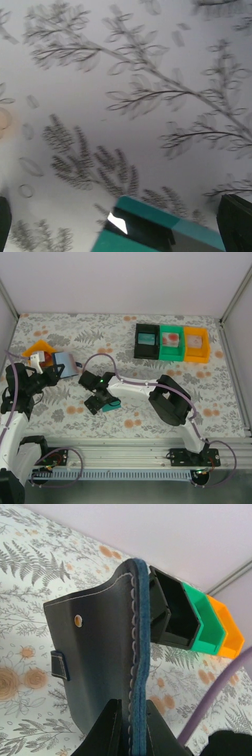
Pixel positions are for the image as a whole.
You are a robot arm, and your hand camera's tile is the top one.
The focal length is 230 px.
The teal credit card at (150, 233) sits 2.0 cm from the gripper's fingertips.
